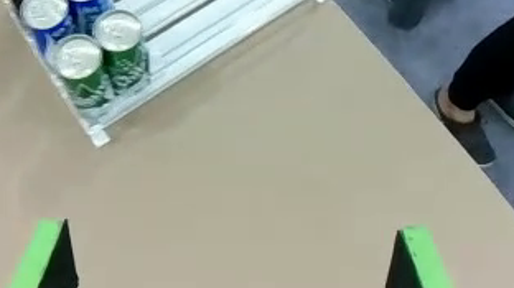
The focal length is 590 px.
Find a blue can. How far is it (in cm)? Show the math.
Position in the image: (45, 9)
Opposite edges: (28, 29), (69, 3)
Size in pixels = √((69 − 28)² + (29 − 3)²) = 49 px
Physical size ≈ 5.2 cm
Depth = focal length × physical size / size in pixels = 590 × 5.2 / 49 = 62.6 cm
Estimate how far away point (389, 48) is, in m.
1.812
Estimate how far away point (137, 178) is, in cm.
70.2
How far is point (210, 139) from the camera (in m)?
0.725
